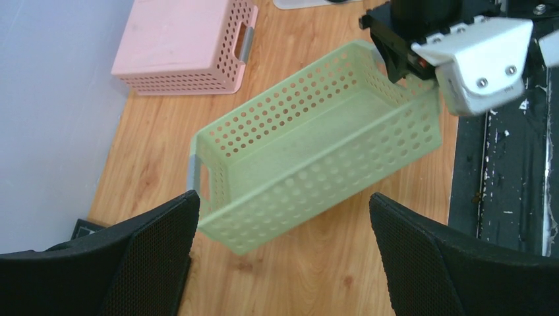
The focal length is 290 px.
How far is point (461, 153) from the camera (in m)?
0.40
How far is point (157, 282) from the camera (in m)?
0.10
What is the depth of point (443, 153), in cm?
39.7
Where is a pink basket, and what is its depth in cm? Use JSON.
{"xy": [187, 36], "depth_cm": 53.6}
